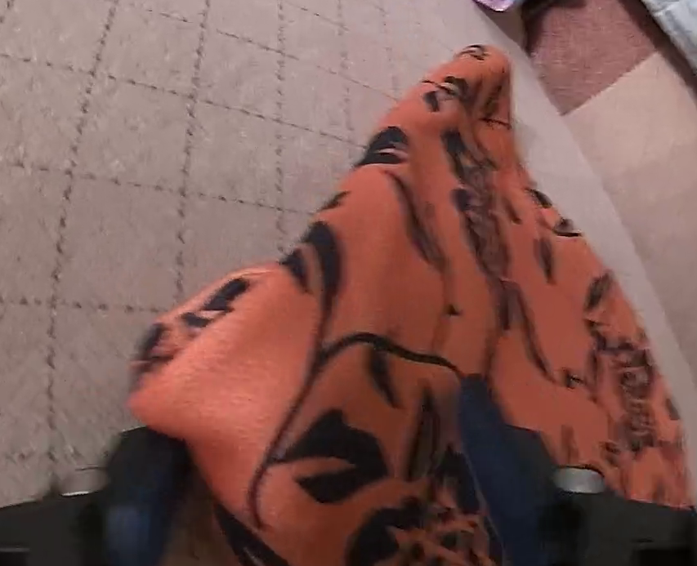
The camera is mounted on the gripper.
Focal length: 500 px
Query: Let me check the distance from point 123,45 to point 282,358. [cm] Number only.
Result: 12.4
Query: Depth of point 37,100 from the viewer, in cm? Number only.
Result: 11.8
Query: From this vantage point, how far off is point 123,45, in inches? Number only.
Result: 5.6
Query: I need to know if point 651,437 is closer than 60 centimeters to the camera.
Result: Yep.
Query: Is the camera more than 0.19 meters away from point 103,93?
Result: Nope.
